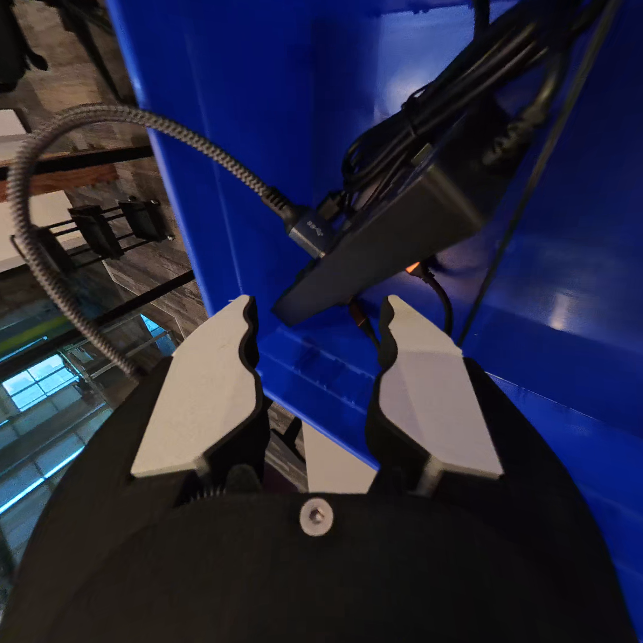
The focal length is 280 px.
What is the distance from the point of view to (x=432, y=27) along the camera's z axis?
0.127 metres

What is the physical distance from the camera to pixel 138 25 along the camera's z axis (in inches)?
4.04

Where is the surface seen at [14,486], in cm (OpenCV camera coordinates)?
(-460.3, 247.7, 417.9)

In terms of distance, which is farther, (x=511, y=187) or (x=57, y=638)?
(x=511, y=187)

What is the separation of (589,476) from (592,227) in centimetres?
13.1

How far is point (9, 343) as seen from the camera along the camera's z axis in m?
3.415

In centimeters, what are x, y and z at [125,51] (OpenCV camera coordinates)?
(-7.4, -10.1, 10.5)

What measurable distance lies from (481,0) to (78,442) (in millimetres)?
6648

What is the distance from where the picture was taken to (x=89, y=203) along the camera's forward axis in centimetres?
257.5

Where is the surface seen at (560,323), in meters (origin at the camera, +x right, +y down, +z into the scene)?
(0.134, 0.001, 0.160)

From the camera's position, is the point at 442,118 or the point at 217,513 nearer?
the point at 217,513

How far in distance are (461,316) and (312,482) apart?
97.0 centimetres

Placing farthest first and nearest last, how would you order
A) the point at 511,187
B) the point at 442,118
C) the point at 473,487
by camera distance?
the point at 511,187 > the point at 442,118 > the point at 473,487

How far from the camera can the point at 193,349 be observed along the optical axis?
92 mm

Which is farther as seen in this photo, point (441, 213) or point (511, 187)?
point (511, 187)

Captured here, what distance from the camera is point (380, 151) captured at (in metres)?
0.142

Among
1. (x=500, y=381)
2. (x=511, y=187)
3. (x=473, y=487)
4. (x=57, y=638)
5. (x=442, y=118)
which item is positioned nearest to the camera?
(x=57, y=638)

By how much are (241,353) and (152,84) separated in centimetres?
11.6

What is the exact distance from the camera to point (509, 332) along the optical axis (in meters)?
0.179

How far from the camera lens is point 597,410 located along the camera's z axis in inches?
6.79

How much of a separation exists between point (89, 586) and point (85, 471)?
0.025 meters

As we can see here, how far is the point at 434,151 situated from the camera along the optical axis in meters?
0.076

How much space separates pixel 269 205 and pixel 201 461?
10.4 cm
